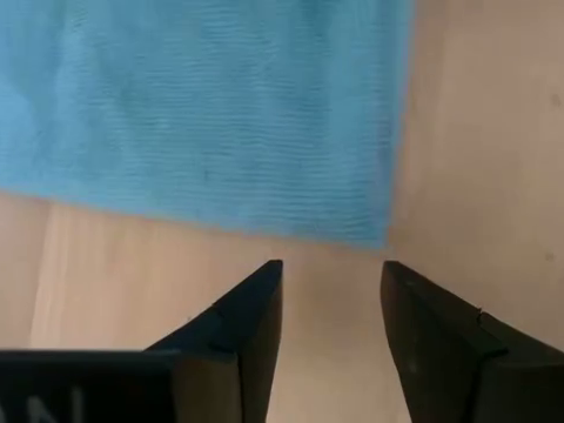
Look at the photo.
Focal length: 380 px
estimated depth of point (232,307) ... 7.5 centimetres
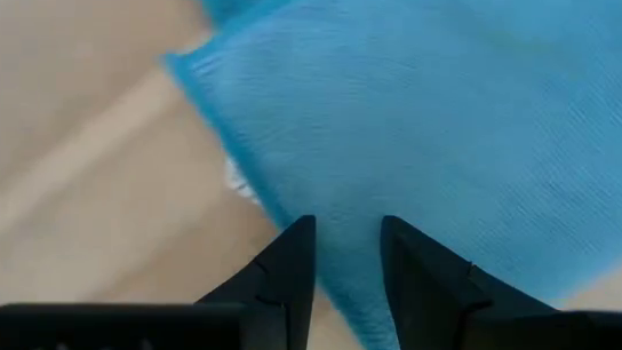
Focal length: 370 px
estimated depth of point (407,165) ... 12.0 centimetres
